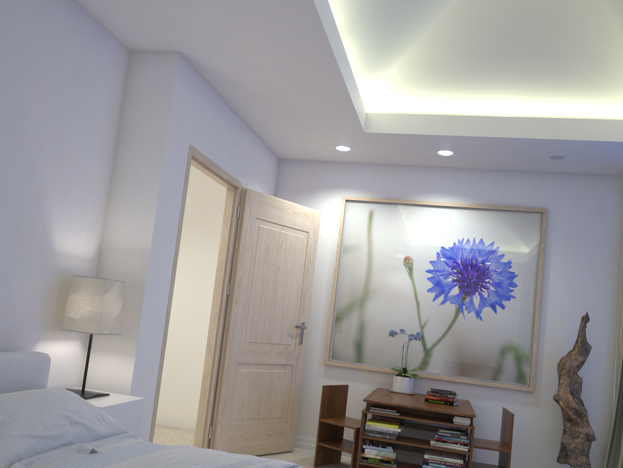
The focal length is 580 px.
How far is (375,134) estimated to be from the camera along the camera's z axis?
4.35m

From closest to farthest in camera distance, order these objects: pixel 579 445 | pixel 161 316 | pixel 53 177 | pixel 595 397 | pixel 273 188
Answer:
pixel 53 177 < pixel 161 316 < pixel 579 445 < pixel 595 397 < pixel 273 188

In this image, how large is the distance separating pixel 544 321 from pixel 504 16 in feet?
7.64

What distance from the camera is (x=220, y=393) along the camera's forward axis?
421 centimetres

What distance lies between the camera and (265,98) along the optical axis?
3.89 meters

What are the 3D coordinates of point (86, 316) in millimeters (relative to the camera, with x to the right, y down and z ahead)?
(-1090, 400, 2806)

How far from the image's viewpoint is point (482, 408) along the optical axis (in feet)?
15.1

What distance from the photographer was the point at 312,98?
3795 mm

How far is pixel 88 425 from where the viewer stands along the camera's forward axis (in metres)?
2.28

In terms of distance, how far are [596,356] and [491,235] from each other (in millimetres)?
1218

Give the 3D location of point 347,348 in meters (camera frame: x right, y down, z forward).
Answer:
(0.30, 0.97, 4.92)

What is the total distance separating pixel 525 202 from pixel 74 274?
3.52m

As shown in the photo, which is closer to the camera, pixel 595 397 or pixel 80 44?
pixel 80 44

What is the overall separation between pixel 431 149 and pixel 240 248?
5.44ft

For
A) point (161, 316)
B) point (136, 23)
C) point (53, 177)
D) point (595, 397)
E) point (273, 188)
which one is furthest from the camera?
point (273, 188)

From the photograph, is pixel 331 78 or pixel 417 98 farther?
pixel 417 98

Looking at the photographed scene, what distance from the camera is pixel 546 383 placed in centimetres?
455

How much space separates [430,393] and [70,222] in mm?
2724

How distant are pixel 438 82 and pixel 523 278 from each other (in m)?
1.72

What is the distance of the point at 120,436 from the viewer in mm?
2435

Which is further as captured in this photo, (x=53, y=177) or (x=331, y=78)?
(x=331, y=78)

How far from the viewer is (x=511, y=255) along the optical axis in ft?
15.6

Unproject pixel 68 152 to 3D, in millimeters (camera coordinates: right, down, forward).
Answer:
(-1204, -405, 2905)
